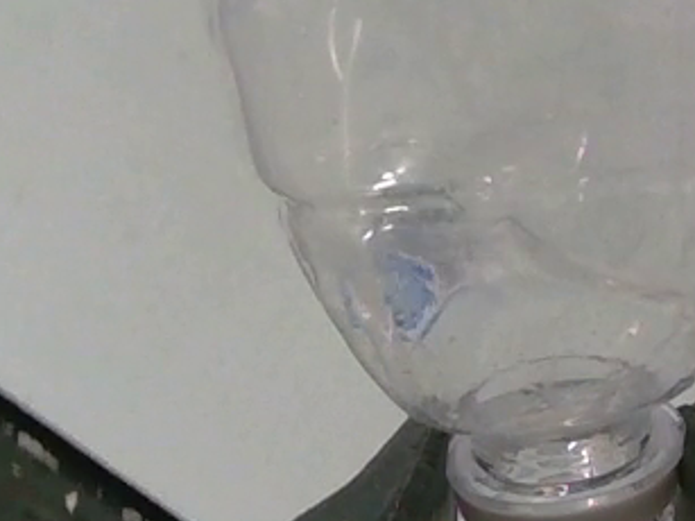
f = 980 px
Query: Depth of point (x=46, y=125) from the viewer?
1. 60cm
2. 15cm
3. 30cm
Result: 3. 30cm
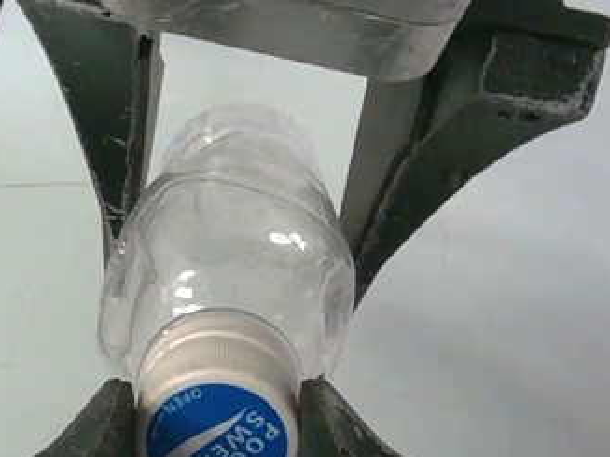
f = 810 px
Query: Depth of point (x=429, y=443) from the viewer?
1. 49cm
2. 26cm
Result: 1. 49cm
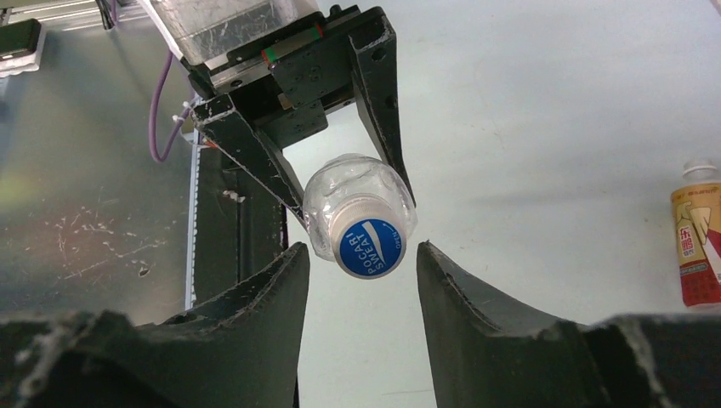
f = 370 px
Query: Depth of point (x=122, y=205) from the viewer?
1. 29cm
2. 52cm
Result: 2. 52cm
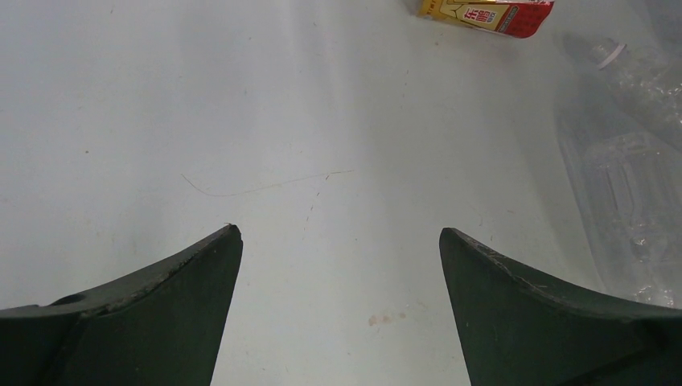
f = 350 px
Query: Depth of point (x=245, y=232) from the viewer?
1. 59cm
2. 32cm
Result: 2. 32cm
